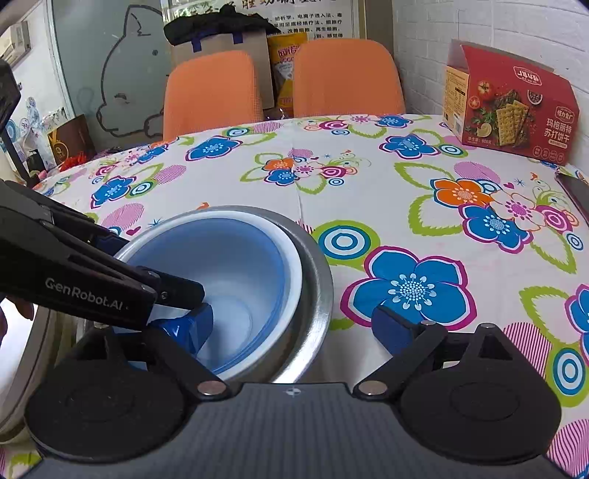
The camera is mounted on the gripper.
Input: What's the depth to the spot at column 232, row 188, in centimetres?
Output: 29.1 centimetres
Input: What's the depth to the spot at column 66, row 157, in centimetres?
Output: 116.9 centimetres
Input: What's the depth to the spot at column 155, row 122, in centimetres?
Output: 133.7 centimetres
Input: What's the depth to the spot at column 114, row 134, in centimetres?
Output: 134.6 centimetres
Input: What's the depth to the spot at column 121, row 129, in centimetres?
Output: 133.4 centimetres
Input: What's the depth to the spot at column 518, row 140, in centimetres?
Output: 29.6 centimetres
